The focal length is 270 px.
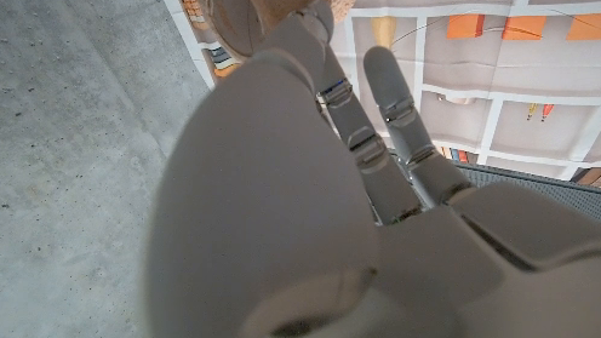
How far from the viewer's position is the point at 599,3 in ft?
1.252

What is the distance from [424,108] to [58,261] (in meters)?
1.026

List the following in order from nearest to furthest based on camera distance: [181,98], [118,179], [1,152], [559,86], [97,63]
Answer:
1. [559,86]
2. [1,152]
3. [97,63]
4. [118,179]
5. [181,98]

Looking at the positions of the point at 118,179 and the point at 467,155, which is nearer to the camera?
the point at 467,155

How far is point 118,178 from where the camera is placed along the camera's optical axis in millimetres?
879

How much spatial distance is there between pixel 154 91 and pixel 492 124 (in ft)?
3.255

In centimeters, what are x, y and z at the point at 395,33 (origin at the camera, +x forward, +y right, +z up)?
(55.1, 20.5, 26.7)

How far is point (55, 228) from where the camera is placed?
0.761 meters

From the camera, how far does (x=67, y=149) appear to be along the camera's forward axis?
2.452ft

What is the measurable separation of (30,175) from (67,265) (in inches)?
10.15

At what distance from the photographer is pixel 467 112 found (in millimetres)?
594

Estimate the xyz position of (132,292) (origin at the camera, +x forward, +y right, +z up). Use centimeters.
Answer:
(101.4, -58.1, -39.5)

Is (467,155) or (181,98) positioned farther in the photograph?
(181,98)

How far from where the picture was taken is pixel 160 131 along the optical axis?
0.975 metres

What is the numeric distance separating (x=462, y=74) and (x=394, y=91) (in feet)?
1.734

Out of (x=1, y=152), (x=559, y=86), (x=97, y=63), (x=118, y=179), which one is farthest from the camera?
(x=118, y=179)

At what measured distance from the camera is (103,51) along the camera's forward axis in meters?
0.772

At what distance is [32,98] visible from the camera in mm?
666

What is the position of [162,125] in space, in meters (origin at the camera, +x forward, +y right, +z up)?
(0.977, -0.472, 0.142)

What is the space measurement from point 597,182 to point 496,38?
40.8cm

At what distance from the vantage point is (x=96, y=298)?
901mm

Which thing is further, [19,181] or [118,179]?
[118,179]

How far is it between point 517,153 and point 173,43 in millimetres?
1075
